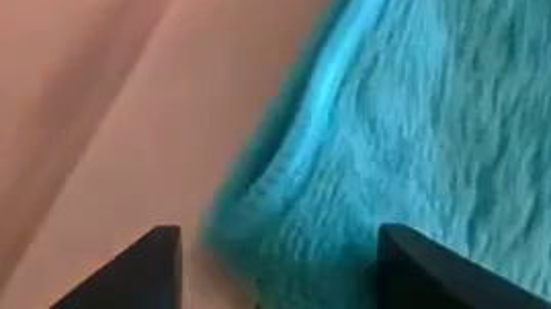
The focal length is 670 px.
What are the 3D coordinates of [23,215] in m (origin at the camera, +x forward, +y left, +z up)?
(0.114, 0.045, -0.011)

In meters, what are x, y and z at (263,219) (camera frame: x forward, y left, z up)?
(0.118, 0.003, -0.012)

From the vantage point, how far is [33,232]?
4.47 inches

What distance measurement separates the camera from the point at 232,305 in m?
0.12

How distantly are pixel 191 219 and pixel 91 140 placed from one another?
2.4 centimetres

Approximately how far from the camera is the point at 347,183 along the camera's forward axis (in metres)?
0.12

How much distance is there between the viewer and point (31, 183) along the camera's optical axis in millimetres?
116

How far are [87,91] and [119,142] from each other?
1.2 cm

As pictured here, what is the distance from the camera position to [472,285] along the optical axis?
8.4cm

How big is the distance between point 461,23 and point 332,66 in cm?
3.5

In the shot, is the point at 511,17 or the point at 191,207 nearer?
the point at 191,207

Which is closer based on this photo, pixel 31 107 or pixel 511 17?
pixel 31 107

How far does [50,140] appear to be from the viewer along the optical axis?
120 millimetres

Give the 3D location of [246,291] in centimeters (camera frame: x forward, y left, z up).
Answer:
(12.0, 0.5, -2.5)

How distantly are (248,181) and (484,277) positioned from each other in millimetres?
49

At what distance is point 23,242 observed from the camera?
0.369 feet

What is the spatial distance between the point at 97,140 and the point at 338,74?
0.05 metres

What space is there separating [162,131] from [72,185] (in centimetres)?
2.0

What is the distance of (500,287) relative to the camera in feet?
0.28

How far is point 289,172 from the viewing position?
12.0cm
